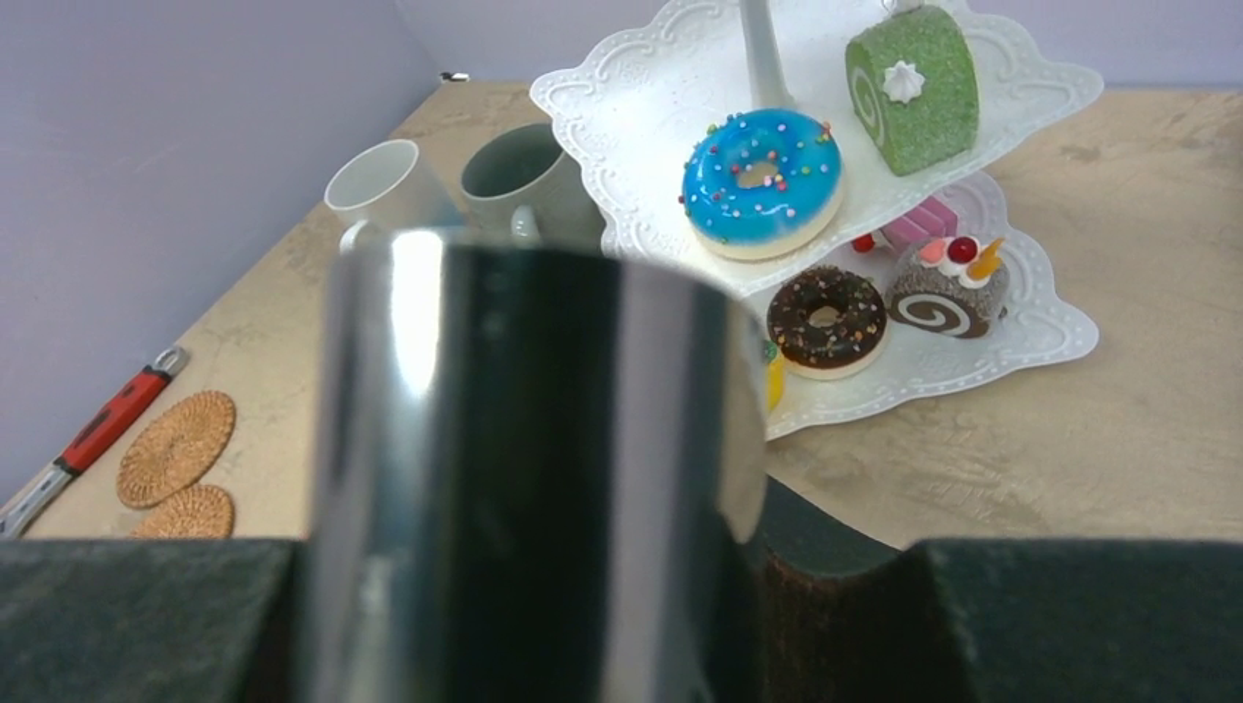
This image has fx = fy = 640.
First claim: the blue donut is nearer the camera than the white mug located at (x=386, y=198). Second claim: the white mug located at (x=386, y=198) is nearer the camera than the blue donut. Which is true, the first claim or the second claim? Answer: the first claim
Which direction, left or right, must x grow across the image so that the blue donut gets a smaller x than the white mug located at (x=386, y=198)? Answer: left
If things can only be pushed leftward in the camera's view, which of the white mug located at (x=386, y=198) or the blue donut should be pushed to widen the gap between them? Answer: the white mug
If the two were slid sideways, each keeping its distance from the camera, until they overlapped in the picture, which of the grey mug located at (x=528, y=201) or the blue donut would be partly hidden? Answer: the grey mug
